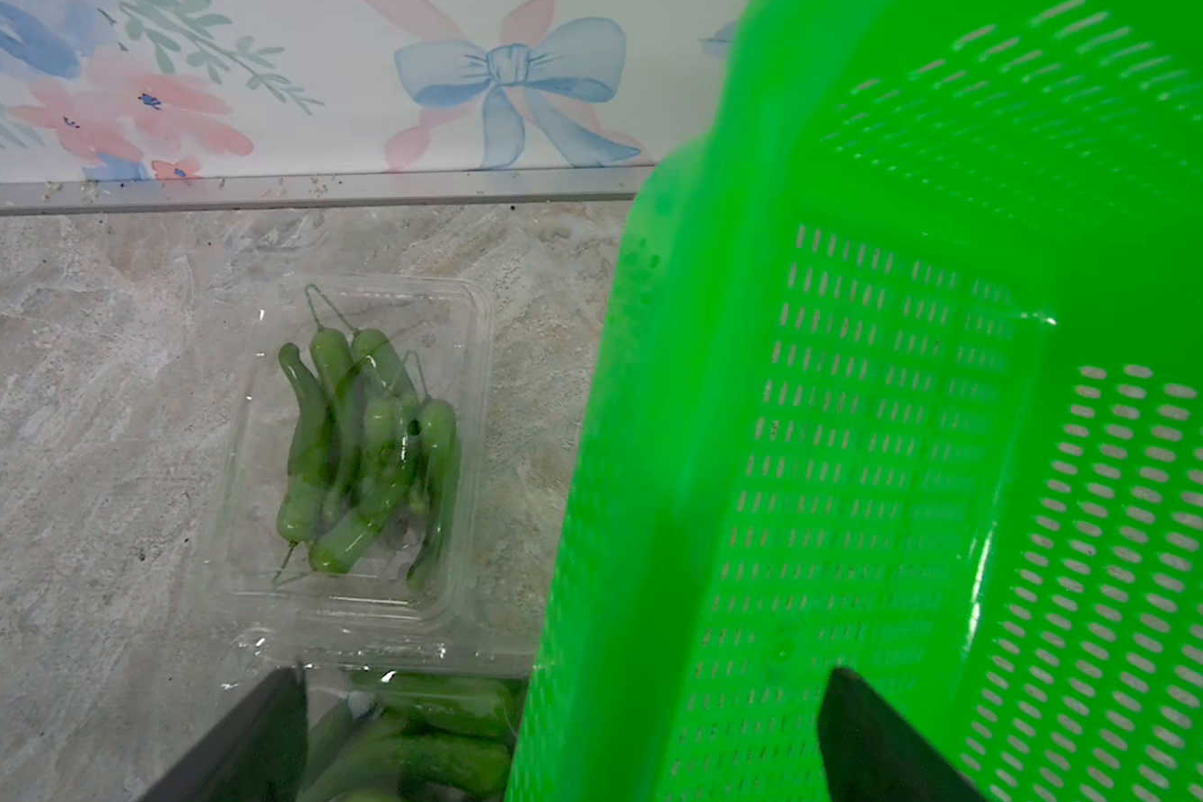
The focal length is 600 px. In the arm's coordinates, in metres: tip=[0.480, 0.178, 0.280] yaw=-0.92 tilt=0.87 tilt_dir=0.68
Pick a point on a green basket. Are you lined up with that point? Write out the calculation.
Green basket: at (1027, 436)
Where the gripper would land if lowered vertically: (591, 655)
Offset right in the picture ≈ 0.184 m
Offset up in the picture ≈ 0.083 m
Picture right, in the arm's axes = (cos(yaw), sin(yaw)) = (cos(-0.92), sin(-0.92)) = (0.606, -0.796)
Picture up, in the arm's axes = (-sin(yaw), cos(yaw)) = (0.796, 0.606)
Move = offset right * picture right + offset up * picture up = 0.184 * (0.606, -0.796) + 0.083 * (0.796, 0.606) = (0.178, -0.096) m
New position = tip + move = (0.480, 0.178) + (0.178, -0.096) = (0.658, 0.082) m
Distance to move = sqrt(0.178^2 + (-0.096)^2) = 0.202 m
Lined up (within 0.02 m)? 0.202 >= 0.02, so no
